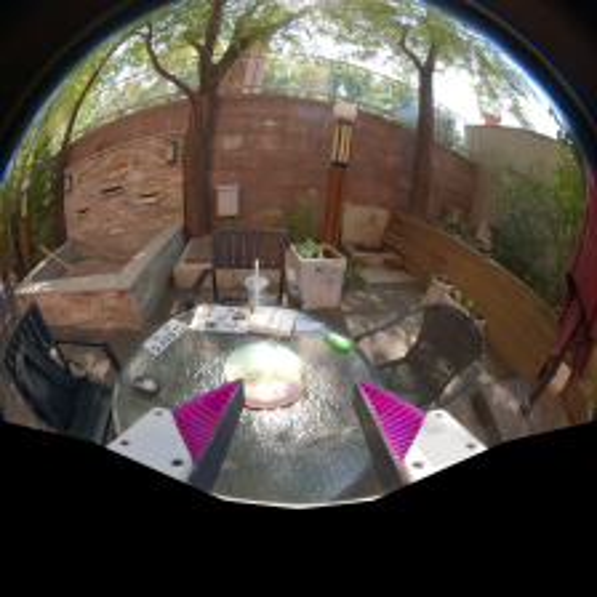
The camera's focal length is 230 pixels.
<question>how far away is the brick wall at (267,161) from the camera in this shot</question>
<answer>roughly 3.03 meters</answer>
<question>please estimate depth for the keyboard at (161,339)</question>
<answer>roughly 0.68 meters</answer>
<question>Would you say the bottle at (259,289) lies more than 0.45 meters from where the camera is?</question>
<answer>yes</answer>
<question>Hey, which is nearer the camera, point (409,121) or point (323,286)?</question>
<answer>point (323,286)</answer>
